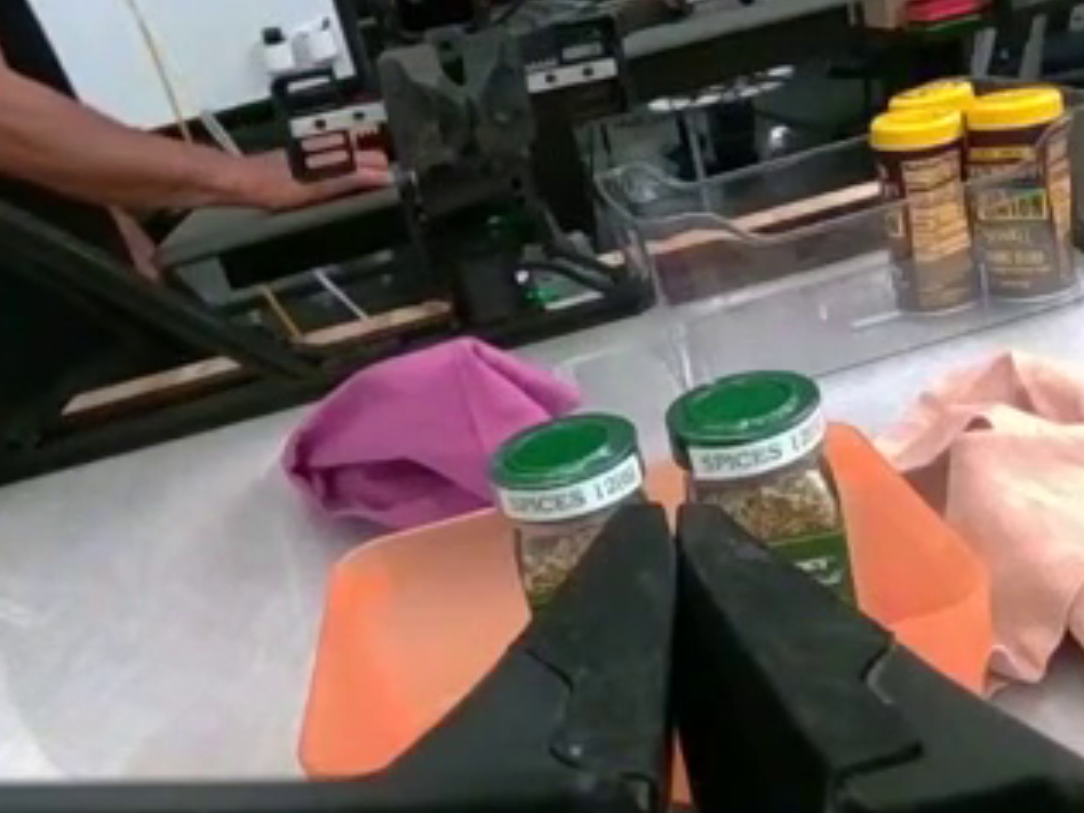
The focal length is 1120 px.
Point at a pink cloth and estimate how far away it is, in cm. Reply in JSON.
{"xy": [389, 454], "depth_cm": 51.2}
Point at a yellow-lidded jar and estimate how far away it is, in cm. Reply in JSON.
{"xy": [921, 132], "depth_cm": 59.5}
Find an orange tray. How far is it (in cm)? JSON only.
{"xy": [427, 612], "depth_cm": 38.2}
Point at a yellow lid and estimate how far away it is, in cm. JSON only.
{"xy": [1027, 104], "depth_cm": 58.3}
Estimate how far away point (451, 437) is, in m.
0.50
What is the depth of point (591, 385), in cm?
66.4
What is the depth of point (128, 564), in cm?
58.7
